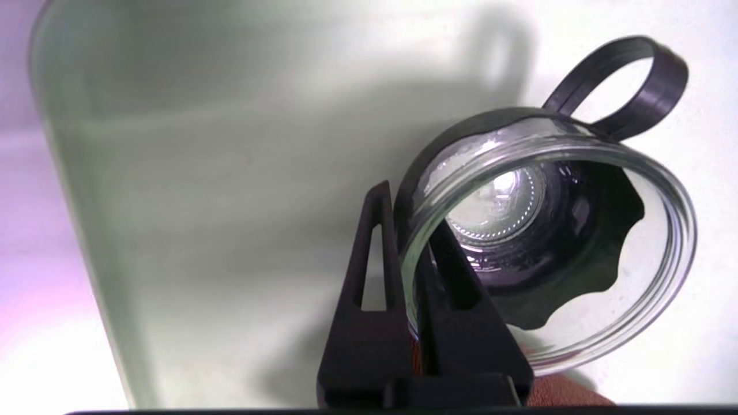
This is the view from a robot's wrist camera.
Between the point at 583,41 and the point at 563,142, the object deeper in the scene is the point at 583,41.
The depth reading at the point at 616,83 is 13.6cm.
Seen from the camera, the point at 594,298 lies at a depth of 12.4cm.
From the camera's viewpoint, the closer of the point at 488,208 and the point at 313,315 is the point at 488,208.
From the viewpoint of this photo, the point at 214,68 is 12.7cm away.
